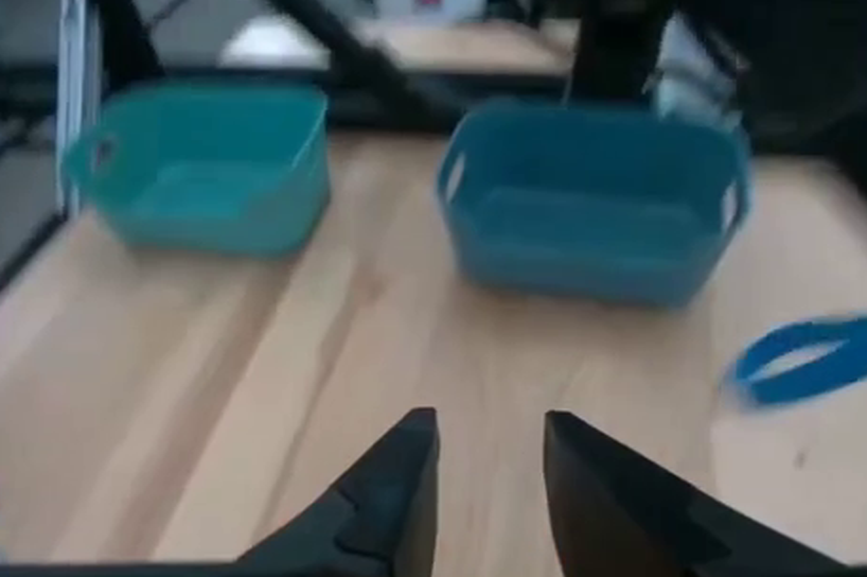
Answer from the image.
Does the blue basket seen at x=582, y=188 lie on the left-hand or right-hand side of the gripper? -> right
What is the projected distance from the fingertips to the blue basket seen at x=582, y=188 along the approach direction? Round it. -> 30 centimeters
